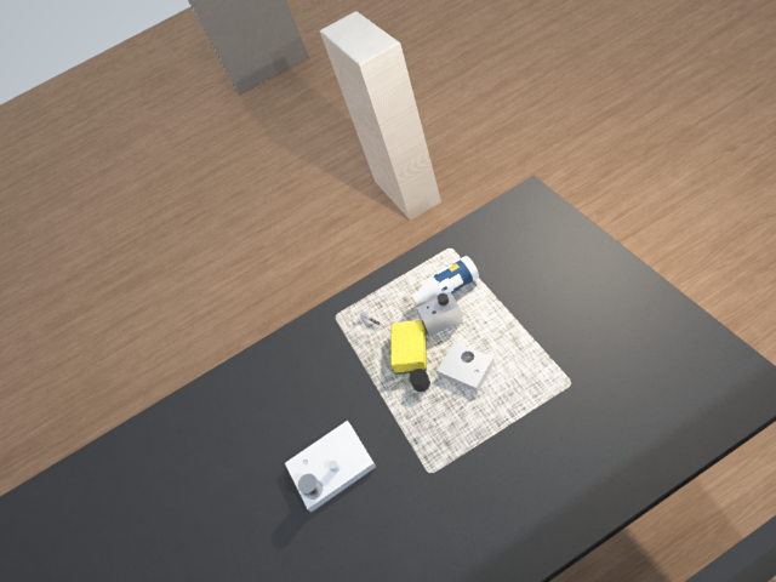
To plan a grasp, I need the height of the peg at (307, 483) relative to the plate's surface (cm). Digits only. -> 3.3
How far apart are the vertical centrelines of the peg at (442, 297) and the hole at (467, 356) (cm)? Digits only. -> 12.2
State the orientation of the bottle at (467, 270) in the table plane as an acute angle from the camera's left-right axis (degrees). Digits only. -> 27
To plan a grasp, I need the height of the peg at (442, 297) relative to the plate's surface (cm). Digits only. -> 1.4
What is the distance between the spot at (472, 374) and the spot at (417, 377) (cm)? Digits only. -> 10.5
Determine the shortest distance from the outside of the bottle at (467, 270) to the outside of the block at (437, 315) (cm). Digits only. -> 1.5
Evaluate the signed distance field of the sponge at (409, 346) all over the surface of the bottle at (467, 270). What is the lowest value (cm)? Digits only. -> 4.3
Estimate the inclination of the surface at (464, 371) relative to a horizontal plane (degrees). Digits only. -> 0
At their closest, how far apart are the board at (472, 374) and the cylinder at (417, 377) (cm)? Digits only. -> 1.9
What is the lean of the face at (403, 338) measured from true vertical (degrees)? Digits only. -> 90
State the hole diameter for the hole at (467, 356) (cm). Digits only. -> 2.7
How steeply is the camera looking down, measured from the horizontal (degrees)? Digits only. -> 50
